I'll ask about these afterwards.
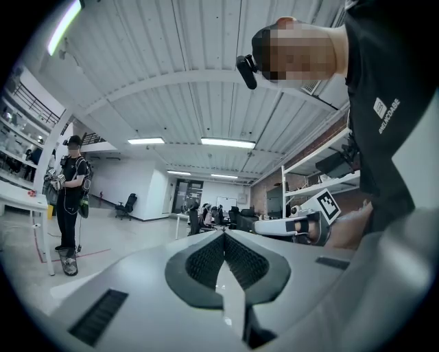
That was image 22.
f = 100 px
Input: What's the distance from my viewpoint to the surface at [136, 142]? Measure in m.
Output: ~2.27 m
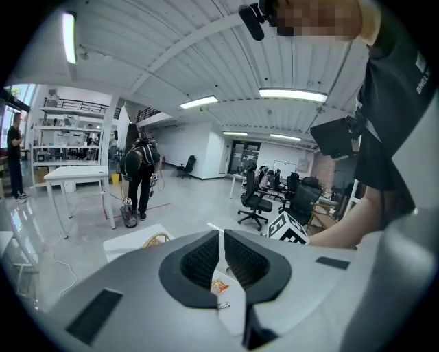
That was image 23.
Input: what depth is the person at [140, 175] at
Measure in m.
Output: ~1.33 m
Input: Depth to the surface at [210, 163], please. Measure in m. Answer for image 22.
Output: ~4.35 m
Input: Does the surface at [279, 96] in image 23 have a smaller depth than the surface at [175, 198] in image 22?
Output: yes
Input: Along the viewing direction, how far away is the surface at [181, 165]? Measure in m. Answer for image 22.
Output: ~4.74 m
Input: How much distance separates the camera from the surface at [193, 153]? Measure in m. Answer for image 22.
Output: ~3.59 m
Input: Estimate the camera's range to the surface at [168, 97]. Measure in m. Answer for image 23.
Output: ~2.60 m
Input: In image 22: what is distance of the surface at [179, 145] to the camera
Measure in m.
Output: ~3.01 m
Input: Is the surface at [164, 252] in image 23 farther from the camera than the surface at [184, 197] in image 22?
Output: no
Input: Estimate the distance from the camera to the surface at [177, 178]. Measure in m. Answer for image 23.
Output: ~4.20 m
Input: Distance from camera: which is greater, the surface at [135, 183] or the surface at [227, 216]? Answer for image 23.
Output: the surface at [227, 216]
